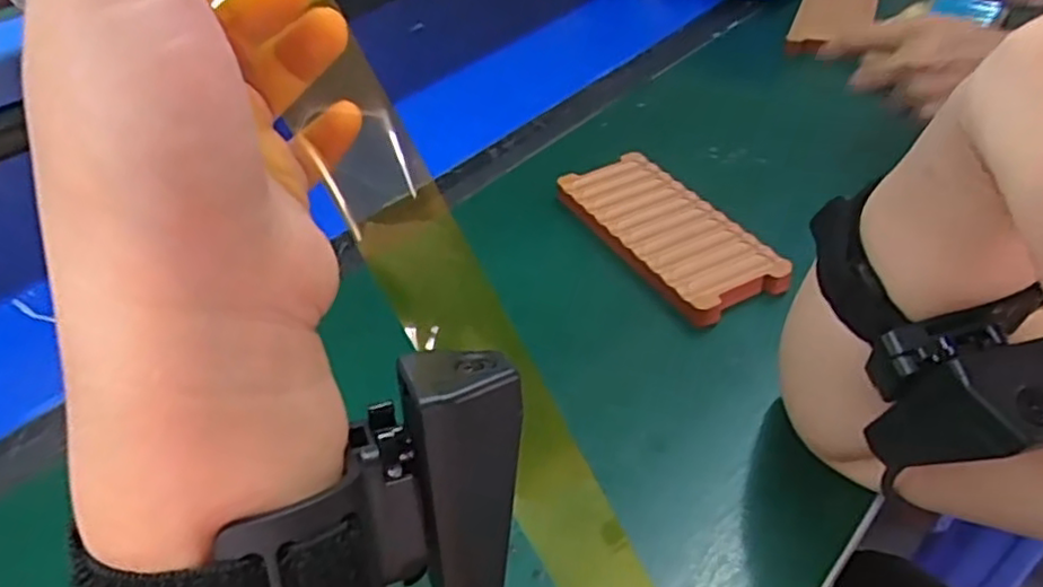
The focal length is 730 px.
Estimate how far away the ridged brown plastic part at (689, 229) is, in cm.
50.6
